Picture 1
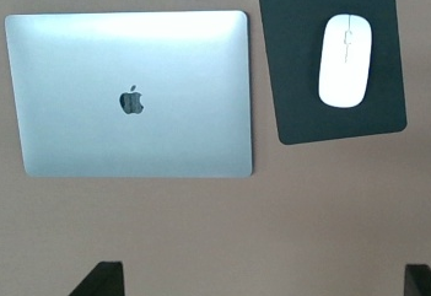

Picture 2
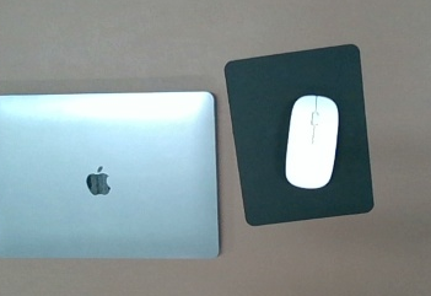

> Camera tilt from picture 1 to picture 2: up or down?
Up
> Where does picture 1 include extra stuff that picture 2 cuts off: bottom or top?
Bottom
